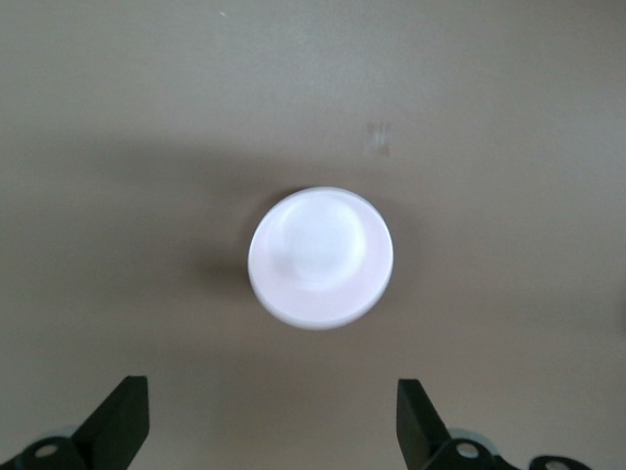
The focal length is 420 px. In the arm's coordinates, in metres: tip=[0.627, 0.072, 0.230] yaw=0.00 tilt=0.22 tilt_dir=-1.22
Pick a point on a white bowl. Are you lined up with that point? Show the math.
White bowl: at (321, 250)
Where the gripper would land: (269, 225)
Error right in the picture ≈ 0.047 m
Error up in the picture ≈ -0.028 m
Picture right, in the arm's axes = (cos(yaw), sin(yaw)) = (cos(0.00), sin(0.00)) = (1.000, 0.000)
Picture up, in the arm's axes = (-sin(yaw), cos(yaw)) = (0.000, 1.000)
Move = error right × picture right + error up × picture up = 0.047 × (1.000, 0.000) + (-0.028) × (0.000, 1.000) = (0.047, -0.028) m
Goal = tip + move = (0.627, 0.072) + (0.047, -0.028) = (0.674, 0.044) m
Length of the move = √(0.047² + (-0.028)²) = 0.055 m
Lined up (within 0.02 m)? 0.055 ≥ 0.02, so no
